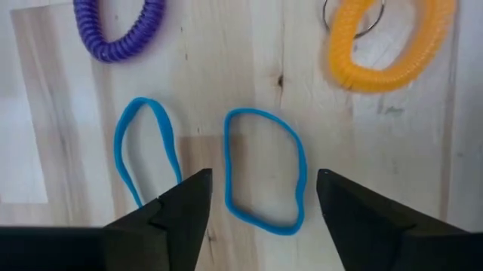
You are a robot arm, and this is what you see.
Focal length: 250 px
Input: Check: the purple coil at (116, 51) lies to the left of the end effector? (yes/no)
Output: yes
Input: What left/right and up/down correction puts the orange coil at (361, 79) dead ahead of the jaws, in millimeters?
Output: Correction is 42 millimeters to the right and 42 millimeters up.
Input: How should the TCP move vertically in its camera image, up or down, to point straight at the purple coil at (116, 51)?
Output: It has to go up to point at the purple coil at (116, 51).
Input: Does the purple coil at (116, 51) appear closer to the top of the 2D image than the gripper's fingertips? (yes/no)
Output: Yes.
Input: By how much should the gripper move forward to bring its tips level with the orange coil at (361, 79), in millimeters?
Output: Estimated 15 millimeters.
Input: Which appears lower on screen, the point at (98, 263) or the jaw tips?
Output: The point at (98, 263) is lower in the photo.
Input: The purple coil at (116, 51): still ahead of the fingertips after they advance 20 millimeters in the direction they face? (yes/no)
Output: yes
